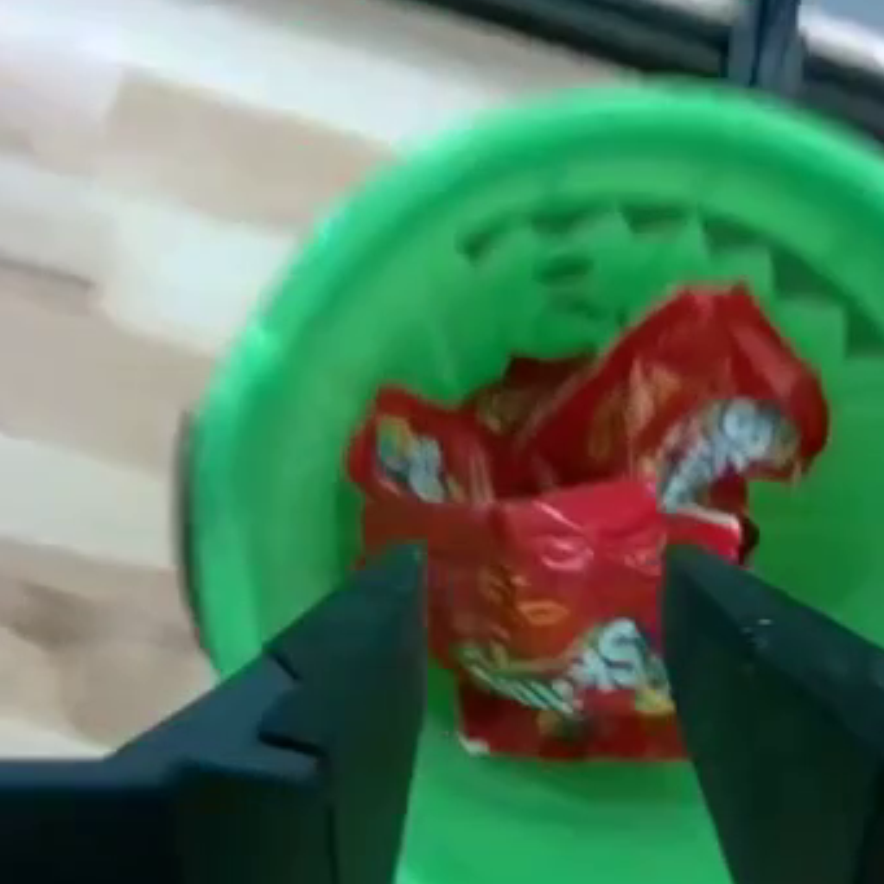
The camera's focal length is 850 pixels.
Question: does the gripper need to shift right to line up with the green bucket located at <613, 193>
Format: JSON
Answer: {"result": true}

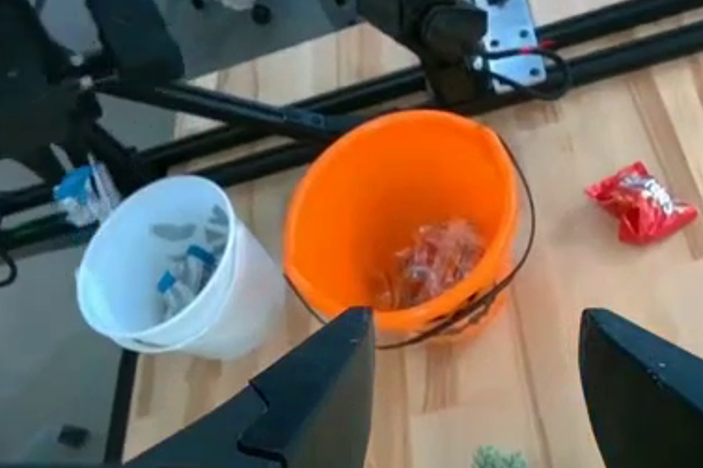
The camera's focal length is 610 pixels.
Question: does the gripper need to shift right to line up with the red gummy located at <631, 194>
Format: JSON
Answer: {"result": true}

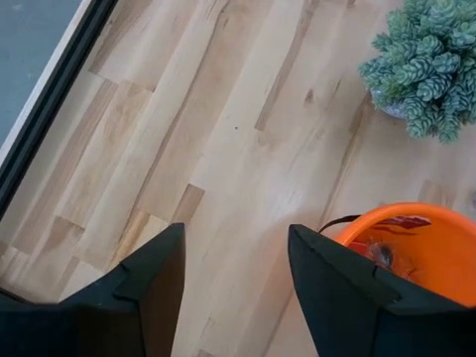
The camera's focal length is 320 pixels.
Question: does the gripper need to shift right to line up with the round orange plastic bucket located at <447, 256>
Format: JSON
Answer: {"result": true}

